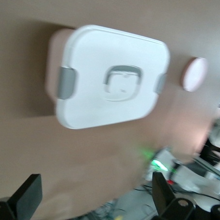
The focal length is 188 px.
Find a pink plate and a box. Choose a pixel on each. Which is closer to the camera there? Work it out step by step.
Pink plate: at (194, 73), depth ~ 97.0 cm
Box: at (113, 77), depth ~ 45.2 cm
Compare the depths: 45.2 < 97.0
Closer: box
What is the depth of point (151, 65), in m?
0.520
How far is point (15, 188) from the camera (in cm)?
59.4
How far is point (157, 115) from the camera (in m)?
0.950
